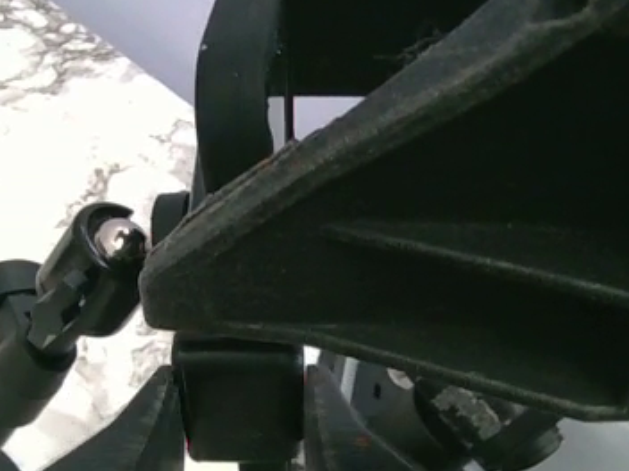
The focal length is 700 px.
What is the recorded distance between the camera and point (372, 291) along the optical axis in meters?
0.111

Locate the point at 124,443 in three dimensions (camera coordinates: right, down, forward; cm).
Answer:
(-2.7, 3.0, 9.7)

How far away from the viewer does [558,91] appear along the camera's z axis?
0.089 m

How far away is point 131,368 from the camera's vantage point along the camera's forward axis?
408 millimetres

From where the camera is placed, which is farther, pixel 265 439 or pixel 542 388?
pixel 265 439

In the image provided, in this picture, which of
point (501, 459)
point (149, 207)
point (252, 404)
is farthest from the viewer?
point (149, 207)

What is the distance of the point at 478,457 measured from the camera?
0.414m

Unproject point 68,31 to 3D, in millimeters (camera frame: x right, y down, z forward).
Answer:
(-217, -180, 622)

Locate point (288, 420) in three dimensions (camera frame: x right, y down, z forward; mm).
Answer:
(-5, 36, 135)

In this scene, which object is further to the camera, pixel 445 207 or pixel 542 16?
pixel 445 207

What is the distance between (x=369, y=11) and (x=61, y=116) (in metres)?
0.417

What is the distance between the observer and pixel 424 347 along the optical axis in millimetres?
113

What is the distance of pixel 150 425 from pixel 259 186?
40mm

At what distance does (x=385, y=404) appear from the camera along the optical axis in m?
0.518

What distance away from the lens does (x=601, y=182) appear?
0.319 feet

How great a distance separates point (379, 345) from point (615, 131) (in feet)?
0.154

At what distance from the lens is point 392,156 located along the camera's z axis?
9.7 cm

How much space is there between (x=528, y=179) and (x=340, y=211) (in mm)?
26

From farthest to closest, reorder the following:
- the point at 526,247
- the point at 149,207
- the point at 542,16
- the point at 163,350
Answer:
the point at 149,207 > the point at 163,350 > the point at 526,247 > the point at 542,16

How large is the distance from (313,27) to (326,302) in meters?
0.086

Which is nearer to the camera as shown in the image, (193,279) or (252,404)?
(193,279)

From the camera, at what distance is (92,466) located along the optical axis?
8.8cm
